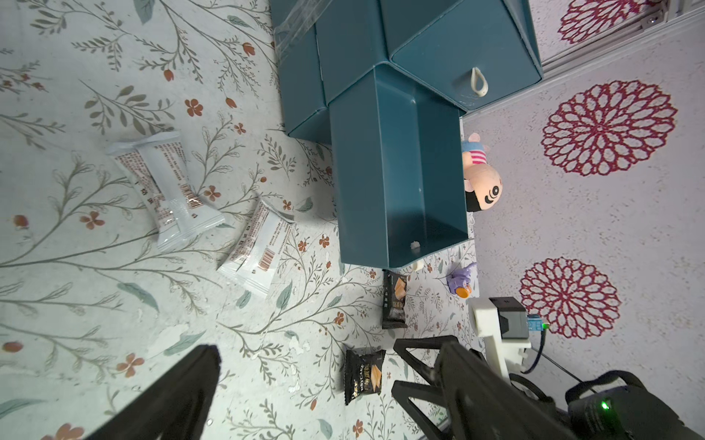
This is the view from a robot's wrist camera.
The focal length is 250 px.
<question>In this picture, how far from the camera is the small purple plastic toy @ (459, 277)? Tell me briefly.</question>
<answer>The small purple plastic toy @ (459, 277) sits about 53.3 centimeters away.</answer>
<question>For my lab report, what is the width of the whitish packet @ (250, 263)? Tell me briefly.</question>
<answer>Somewhere near 4.3 centimeters.</answer>
<question>Calculate the distance from the small purple plastic toy @ (459, 277) to the whitish packet @ (250, 263). Tell me briefly.</question>
<answer>They're about 46.5 centimeters apart.</answer>
